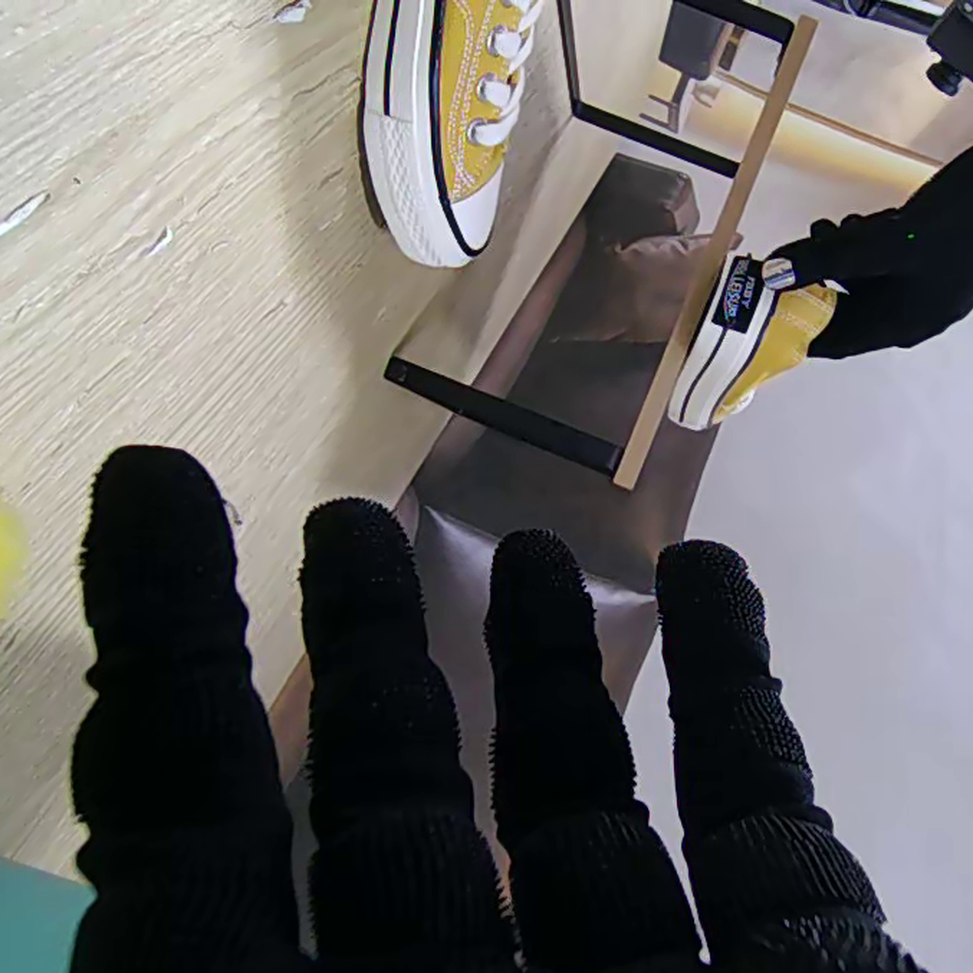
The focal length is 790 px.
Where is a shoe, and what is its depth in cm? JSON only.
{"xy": [446, 45], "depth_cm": 30.6}
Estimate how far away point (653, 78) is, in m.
0.859
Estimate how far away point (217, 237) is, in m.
0.279
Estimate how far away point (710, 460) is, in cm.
67.3
